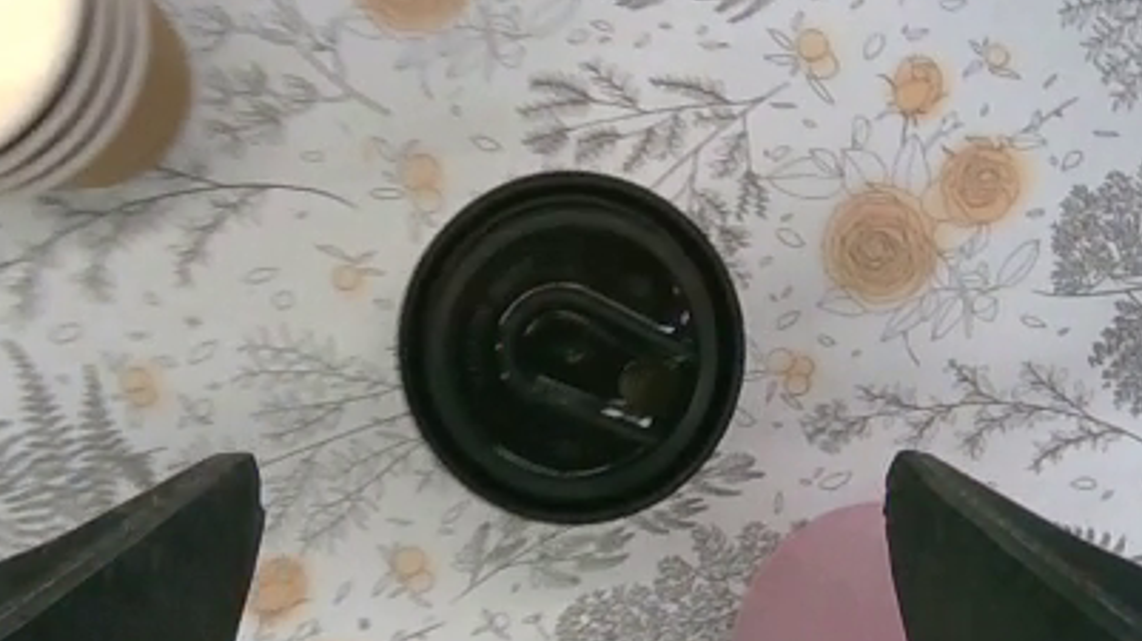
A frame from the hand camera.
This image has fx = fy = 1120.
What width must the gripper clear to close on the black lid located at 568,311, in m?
In reality, the black lid located at 568,311 is 0.086 m wide.
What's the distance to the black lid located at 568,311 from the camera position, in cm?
The black lid located at 568,311 appears at a camera distance of 27.4 cm.
